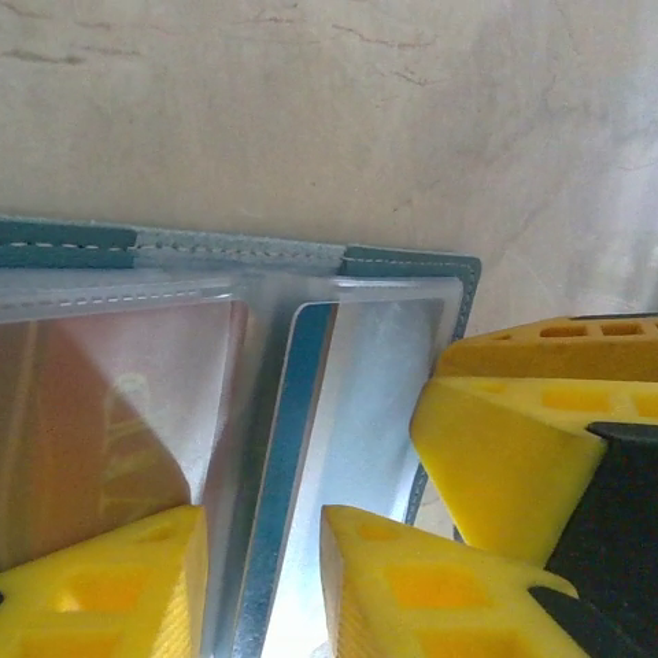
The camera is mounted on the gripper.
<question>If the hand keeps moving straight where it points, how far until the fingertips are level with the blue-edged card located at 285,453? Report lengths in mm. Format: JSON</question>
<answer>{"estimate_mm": 17}</answer>
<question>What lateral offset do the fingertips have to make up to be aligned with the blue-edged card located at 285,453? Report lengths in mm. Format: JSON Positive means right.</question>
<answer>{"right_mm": 5}</answer>
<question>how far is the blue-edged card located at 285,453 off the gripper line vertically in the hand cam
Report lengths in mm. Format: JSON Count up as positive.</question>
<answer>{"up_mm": 4}</answer>
